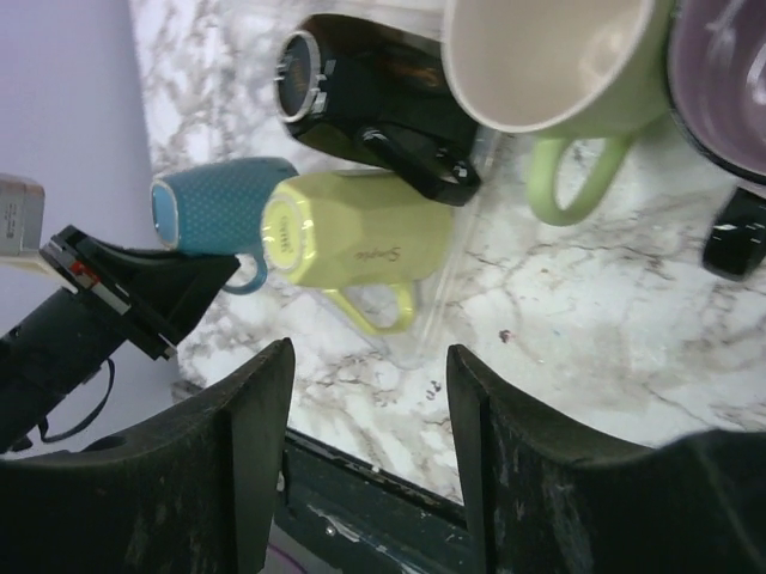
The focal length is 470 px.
Find the distance between the yellow-green mug at (339, 230) and the camera. A rough figure will do.

27 centimetres

longest dimension the black mug at (363, 96)
A rough figure will do.

12 centimetres

how wide the black mug at (363, 96) is? A rough figure will do.

7 centimetres

How far would I have to move to get from the black mug at (363, 96) to the yellow-green mug at (339, 230) in a straight line? A rough figure will do.

7 centimetres

Give the depth of the glossy purple mug at (716, 44) relative to the camera. A rough figure will do.

16 centimetres

